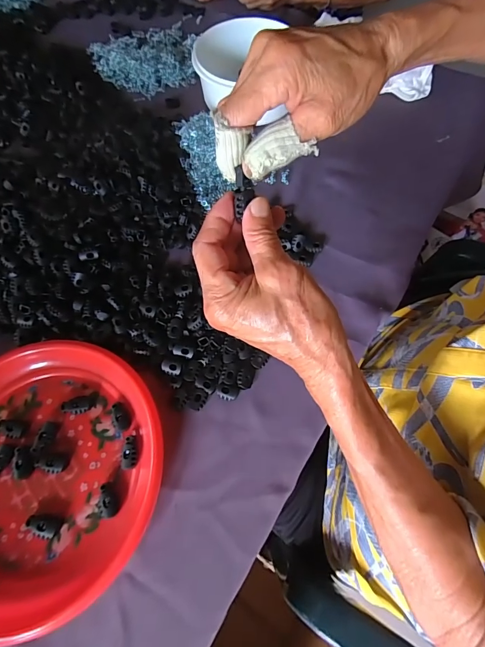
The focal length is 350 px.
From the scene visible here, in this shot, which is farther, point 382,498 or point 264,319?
point 382,498

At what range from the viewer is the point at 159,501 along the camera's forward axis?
1.147ft

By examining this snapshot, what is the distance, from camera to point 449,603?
0.229m

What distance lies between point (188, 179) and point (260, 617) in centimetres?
83.5

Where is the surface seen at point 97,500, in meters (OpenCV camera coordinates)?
(-0.132, 0.157, 0.352)

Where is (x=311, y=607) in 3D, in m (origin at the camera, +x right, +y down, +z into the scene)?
(0.061, 0.242, 0.343)

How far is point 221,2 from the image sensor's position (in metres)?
0.624

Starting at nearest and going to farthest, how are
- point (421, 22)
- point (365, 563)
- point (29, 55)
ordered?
1. point (421, 22)
2. point (365, 563)
3. point (29, 55)

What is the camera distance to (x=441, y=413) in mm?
304

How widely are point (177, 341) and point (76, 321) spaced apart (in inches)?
4.53

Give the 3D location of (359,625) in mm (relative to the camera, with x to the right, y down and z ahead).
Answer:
(99, 248, 331)

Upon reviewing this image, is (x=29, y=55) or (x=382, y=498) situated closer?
(x=382, y=498)

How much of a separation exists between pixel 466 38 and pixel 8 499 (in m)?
0.525

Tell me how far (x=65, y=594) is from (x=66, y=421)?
137 millimetres

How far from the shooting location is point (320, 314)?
20.0 cm

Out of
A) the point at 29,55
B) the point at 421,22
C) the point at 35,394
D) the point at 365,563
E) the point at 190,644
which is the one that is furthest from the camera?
the point at 29,55

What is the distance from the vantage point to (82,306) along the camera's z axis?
0.394 meters

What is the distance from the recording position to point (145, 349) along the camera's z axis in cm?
38.4

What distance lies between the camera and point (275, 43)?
0.531ft

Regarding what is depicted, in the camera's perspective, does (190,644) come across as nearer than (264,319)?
No

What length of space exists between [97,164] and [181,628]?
488 millimetres

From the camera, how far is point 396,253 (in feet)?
1.412

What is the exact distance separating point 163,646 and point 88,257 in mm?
365
